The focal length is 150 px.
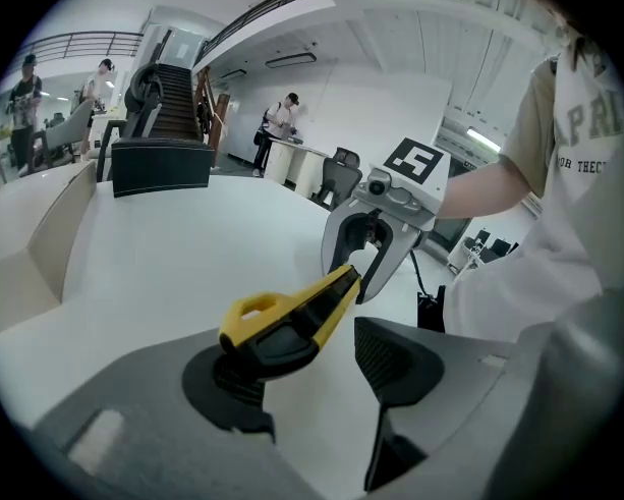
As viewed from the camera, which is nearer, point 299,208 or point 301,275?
point 301,275

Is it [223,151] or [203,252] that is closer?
[203,252]

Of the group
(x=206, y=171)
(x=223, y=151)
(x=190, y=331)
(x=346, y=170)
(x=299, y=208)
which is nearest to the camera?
(x=190, y=331)

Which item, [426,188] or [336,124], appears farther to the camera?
[336,124]

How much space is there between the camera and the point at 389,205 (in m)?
0.16

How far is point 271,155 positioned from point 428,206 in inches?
109.60

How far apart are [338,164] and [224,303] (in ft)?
6.00

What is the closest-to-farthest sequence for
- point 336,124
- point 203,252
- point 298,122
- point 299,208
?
point 203,252 → point 299,208 → point 336,124 → point 298,122

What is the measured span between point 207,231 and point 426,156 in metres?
0.29

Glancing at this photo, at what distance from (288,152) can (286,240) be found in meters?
2.65

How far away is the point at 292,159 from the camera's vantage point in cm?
266.6

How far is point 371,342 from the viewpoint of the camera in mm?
71

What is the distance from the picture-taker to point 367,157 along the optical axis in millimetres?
1993

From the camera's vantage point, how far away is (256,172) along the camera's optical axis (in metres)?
2.66

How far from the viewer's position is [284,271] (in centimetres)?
18.9

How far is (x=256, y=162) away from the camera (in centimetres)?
260.7

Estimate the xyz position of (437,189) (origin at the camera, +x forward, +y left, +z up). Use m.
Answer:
(0.122, -0.125, 0.059)

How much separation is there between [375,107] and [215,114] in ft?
8.22

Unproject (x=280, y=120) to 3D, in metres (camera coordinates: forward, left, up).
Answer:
(2.296, 0.587, 2.405)

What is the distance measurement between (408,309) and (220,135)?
10.544ft

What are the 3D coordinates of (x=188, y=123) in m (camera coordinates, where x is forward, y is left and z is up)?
(2.015, 2.498, 2.531)

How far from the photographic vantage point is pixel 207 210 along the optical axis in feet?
0.76

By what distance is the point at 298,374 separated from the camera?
0.321 ft
